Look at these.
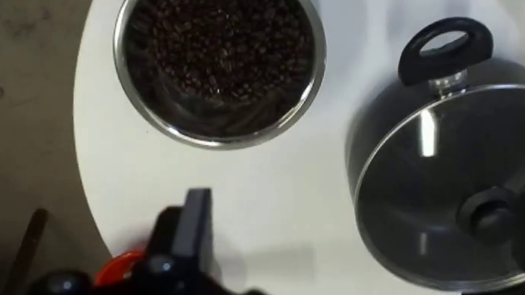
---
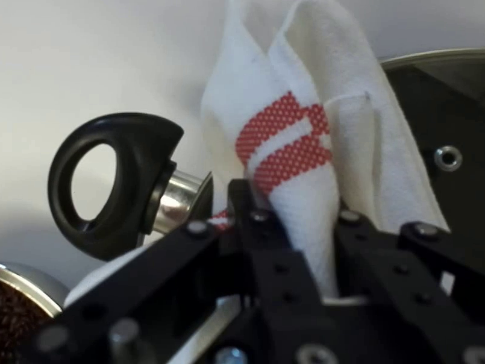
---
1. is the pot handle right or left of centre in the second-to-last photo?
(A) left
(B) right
(B) right
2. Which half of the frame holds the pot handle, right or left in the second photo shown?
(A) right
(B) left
(B) left
